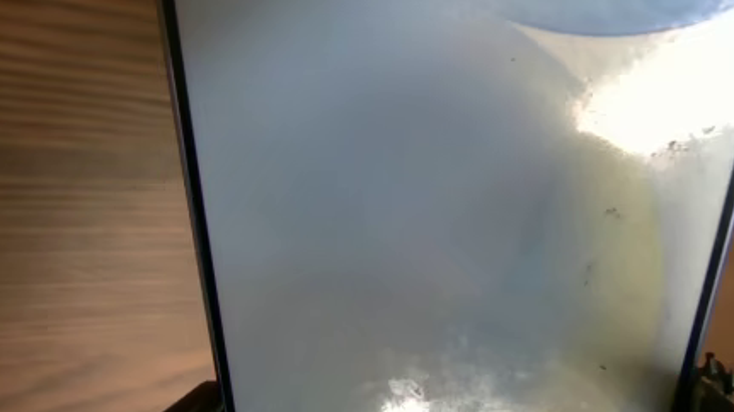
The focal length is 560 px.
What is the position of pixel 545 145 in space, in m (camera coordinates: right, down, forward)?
(0.025, -0.008, 0.074)

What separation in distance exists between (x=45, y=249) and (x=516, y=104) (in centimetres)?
17.9

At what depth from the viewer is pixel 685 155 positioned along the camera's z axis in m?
0.072

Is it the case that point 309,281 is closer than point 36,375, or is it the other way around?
point 309,281

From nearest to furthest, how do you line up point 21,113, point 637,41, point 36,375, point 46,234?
point 637,41, point 21,113, point 46,234, point 36,375

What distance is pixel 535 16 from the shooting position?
0.223ft

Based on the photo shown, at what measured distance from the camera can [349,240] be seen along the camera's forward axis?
3.21 inches

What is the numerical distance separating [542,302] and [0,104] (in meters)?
0.161

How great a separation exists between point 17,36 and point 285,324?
126mm

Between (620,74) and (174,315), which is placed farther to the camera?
(174,315)

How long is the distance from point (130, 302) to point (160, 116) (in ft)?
0.251

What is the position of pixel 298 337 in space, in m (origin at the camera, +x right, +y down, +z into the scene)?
(-0.010, 0.021, 0.088)

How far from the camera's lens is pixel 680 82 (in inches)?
2.71

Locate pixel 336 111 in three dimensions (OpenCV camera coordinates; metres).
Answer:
(-0.004, -0.013, 0.075)

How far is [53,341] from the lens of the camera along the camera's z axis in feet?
0.709

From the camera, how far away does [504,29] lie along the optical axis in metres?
0.069

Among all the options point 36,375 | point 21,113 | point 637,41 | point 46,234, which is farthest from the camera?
point 36,375

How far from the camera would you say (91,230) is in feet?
0.644

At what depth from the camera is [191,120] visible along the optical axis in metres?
0.077

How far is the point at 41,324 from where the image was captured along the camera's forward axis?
0.211m

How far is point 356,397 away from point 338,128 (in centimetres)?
4.4

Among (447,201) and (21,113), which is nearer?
(447,201)

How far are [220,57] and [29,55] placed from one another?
0.118 metres
